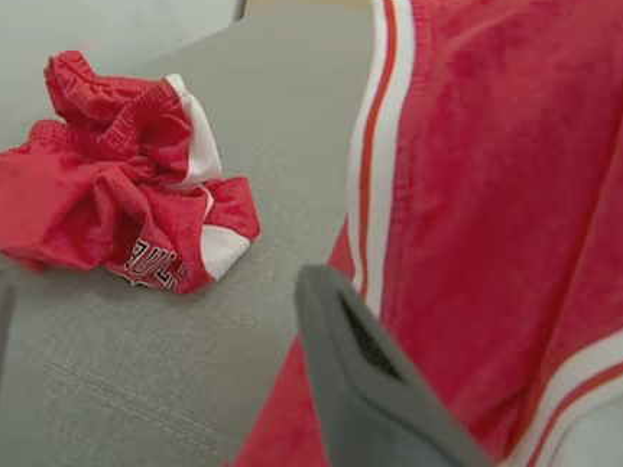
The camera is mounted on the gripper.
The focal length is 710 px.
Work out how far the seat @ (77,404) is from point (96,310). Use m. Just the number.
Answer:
0.056
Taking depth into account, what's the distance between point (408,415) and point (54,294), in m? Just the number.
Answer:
0.352
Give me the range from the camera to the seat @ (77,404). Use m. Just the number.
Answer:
0.365
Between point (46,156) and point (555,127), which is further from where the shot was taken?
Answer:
point (46,156)
